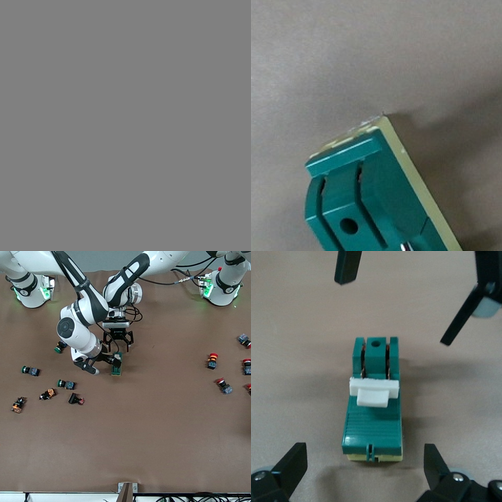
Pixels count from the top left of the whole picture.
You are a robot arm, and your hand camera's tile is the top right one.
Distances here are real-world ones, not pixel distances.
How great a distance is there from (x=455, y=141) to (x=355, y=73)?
2.35 inches

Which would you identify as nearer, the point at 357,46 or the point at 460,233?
the point at 357,46

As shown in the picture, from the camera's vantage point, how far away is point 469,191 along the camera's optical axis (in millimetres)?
208

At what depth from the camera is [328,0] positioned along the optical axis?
19.3cm

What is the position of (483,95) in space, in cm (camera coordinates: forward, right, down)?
(18.8, 5.0, -1.4)

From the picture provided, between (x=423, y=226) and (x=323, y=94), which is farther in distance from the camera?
(x=323, y=94)

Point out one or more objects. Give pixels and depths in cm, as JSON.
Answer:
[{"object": "switch", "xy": [386, 229], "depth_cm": 17.4}]

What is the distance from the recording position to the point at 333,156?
0.647ft

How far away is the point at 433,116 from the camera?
199 millimetres

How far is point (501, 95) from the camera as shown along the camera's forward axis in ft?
0.61

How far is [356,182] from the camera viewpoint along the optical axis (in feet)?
0.60

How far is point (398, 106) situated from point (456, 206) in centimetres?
6.1

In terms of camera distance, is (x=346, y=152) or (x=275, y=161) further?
(x=275, y=161)

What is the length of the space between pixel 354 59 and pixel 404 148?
0.167 feet

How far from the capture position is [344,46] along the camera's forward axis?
200 millimetres

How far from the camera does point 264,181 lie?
0.25 metres

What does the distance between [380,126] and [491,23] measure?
0.07m

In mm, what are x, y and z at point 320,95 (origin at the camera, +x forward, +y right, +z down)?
(213, -29, -16)
